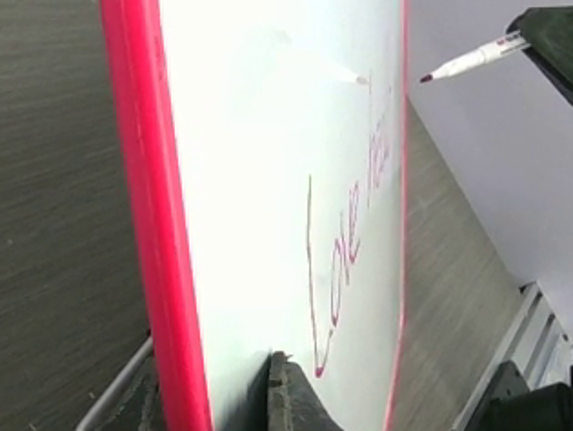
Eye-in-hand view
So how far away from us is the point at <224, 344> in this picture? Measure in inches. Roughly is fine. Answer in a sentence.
The point at <224, 344> appears at a camera distance of 5 inches.

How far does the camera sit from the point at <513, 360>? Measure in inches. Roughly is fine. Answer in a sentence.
In camera coordinates, the point at <513, 360> has a depth of 28 inches.

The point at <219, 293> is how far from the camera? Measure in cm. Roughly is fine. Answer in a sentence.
The depth of the point at <219, 293> is 11 centimeters.

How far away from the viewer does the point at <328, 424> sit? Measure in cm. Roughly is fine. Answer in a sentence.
The range from the camera to the point at <328, 424> is 10 centimeters.

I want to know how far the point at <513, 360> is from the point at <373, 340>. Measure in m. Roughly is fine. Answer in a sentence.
The point at <373, 340> lies at a distance from the point at <513, 360> of about 0.44 meters.

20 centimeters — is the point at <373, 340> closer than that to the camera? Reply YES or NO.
NO

